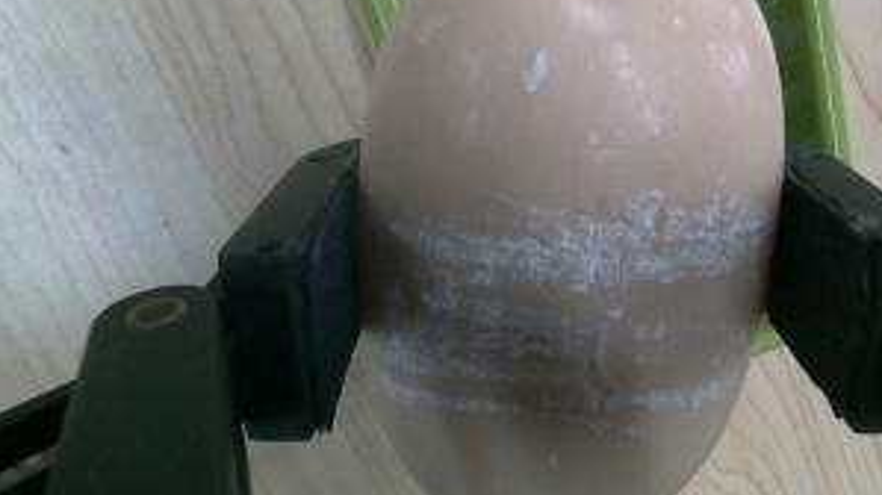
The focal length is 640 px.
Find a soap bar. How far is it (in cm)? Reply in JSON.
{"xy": [564, 207], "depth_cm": 7.0}
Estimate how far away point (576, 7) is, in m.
0.070
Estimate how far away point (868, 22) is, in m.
0.182
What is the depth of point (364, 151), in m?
0.082
